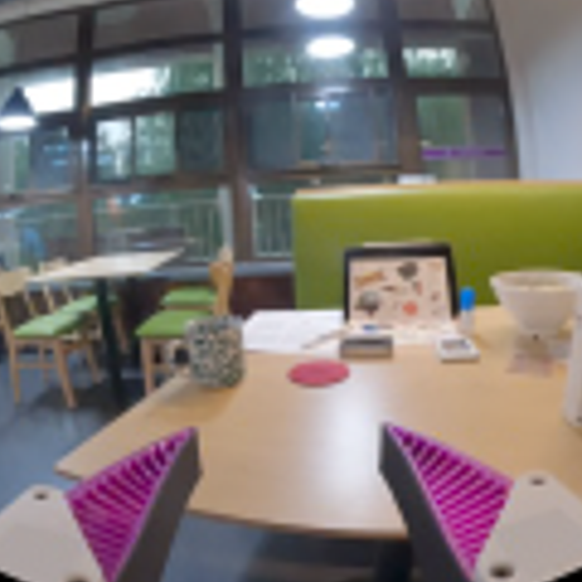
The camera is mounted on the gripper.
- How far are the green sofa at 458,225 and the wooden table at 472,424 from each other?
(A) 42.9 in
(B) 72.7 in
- (A) 42.9 in
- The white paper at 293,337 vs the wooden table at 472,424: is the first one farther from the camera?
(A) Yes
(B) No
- (A) Yes
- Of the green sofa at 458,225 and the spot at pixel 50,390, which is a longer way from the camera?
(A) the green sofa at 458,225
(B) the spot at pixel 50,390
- (B) the spot at pixel 50,390
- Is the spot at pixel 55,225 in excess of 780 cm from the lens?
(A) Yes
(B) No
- (B) No
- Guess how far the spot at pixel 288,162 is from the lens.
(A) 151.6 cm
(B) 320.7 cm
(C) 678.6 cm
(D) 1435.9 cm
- (B) 320.7 cm
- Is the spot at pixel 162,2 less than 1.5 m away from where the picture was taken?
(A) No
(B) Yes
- (A) No
